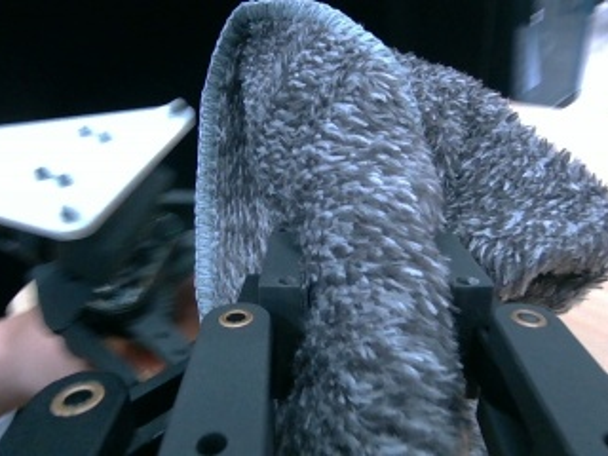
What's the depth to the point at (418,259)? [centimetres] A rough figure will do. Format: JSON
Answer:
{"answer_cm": 7}
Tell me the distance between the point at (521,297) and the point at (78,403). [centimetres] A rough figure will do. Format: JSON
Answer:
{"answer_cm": 10}
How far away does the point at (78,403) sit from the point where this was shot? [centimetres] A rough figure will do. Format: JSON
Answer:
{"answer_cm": 6}
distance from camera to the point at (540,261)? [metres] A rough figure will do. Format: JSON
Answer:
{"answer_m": 0.09}
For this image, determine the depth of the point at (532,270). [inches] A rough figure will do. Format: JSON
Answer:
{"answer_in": 4}
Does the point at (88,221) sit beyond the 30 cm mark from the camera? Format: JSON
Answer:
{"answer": false}
